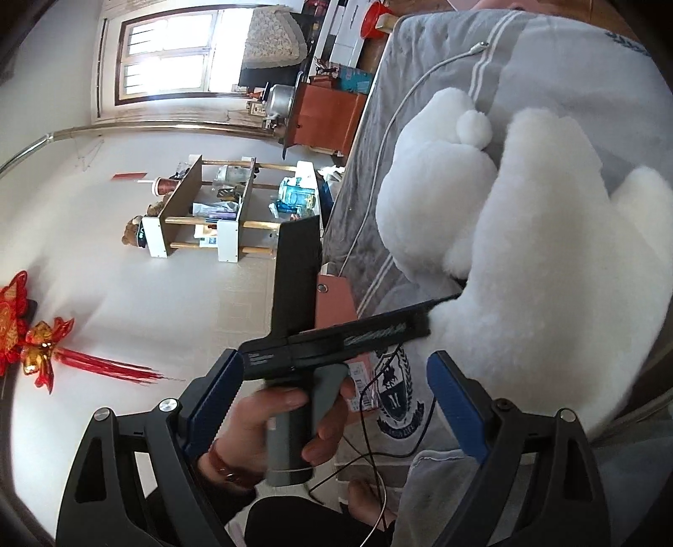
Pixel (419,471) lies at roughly 228mm from the camera.
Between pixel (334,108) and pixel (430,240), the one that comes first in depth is pixel (430,240).
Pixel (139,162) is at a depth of 1012mm.
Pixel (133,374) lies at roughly 500mm from the camera.
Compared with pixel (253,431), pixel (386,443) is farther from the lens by 178mm.
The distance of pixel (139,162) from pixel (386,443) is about 1594mm.
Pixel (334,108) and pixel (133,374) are 1370mm apart.
